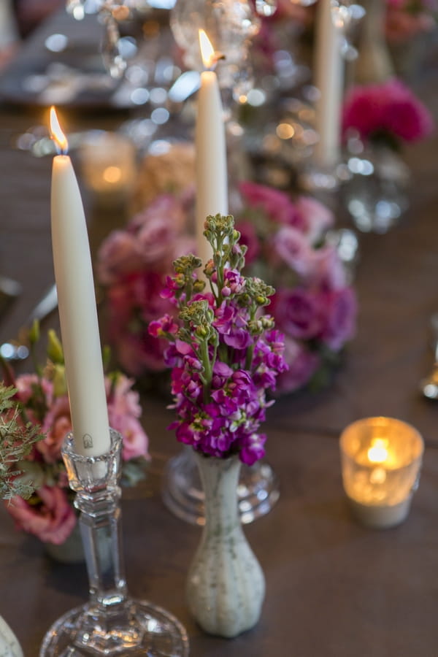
distance from camera to the speckled glazed vase seen at (223, 558) (inches)? 33.8 inches
Given the spot at (317, 177) and the glass candle holder base seen at (193, 491), return the one farther from the camera. the spot at (317, 177)
How do the pink flower arrangement seen at (266, 258) and the spot at (387, 123) compare, which is closer to the camera? the pink flower arrangement seen at (266, 258)
Estimate the distance that separates the speckled glazed vase seen at (223, 558) and the spot at (317, 177). Measure in inches. 21.6 inches
Compared with the spot at (266, 377), is the glass votive holder seen at (380, 469) closer to the camera? no
What's the depth of the spot at (425, 515) in this frame (inches)? 38.7 inches
